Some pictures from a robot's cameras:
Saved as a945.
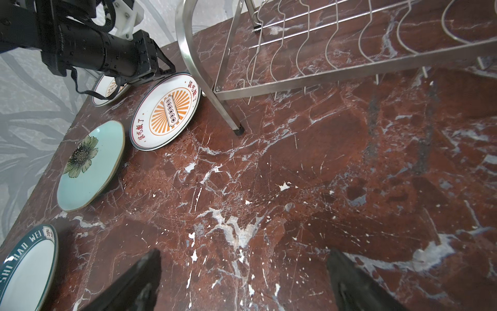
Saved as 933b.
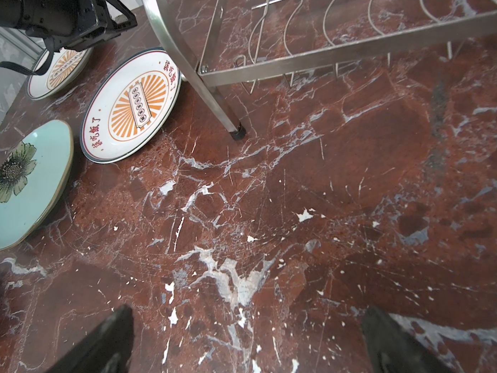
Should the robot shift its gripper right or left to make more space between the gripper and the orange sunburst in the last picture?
right

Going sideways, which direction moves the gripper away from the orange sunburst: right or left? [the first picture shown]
right

